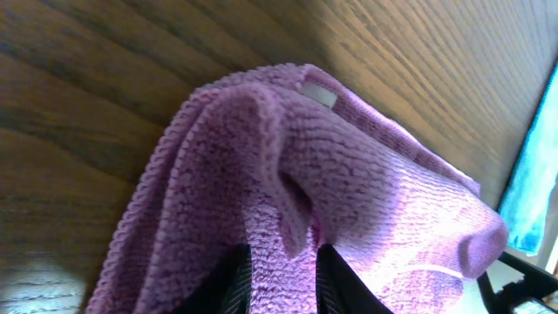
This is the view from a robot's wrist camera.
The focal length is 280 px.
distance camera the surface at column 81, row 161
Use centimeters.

The camera is 7.4 cm from the surface at column 81, row 161.

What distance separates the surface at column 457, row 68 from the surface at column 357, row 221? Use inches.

It's about 6.0 in.

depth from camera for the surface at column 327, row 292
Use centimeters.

I'd estimate 7.3 cm.

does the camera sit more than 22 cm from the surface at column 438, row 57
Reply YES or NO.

NO

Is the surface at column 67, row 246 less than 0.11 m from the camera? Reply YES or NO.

YES

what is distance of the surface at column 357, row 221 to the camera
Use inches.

4.1 in or so.

